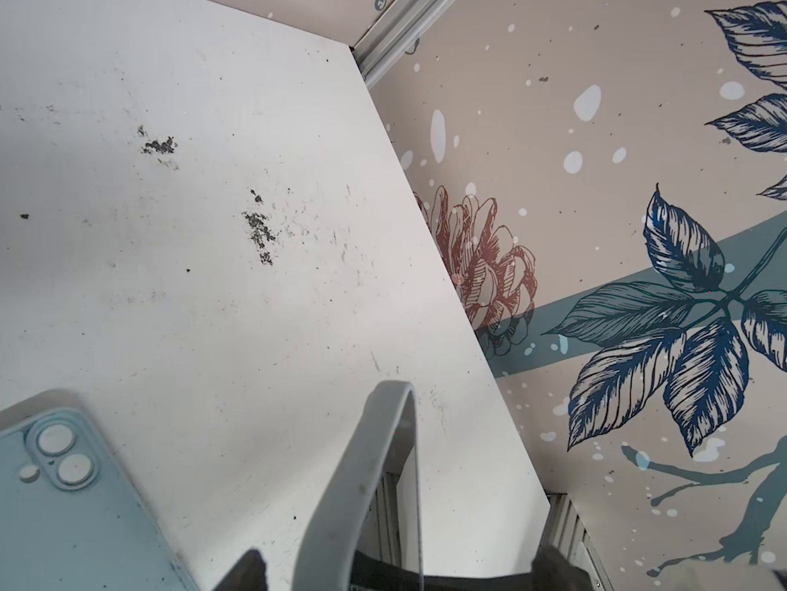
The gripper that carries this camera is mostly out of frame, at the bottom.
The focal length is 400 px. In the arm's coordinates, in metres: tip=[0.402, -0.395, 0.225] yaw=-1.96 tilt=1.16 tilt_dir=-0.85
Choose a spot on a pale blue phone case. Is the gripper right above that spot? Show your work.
Pale blue phone case: at (50, 556)
Going straight down, the gripper lands at: (122, 570)
Offset right in the picture ≈ -0.034 m
Offset up in the picture ≈ 0.007 m
Picture right, in the arm's axes = (cos(yaw), sin(yaw)) = (cos(-1.96), sin(-1.96)) = (-0.379, -0.925)
Picture up, in the arm's axes = (-sin(yaw), cos(yaw)) = (0.925, -0.379)
Move = offset right × picture right + offset up × picture up = -0.034 × (-0.379, -0.925) + 0.007 × (0.925, -0.379) = (0.019, 0.029) m
Target = tip + move = (0.402, -0.395) + (0.019, 0.029) = (0.421, -0.366) m
Length of the move = √(0.019² + 0.029²) = 0.035 m
Lined up (within 0.02 m)? 0.035 ≥ 0.02, so no
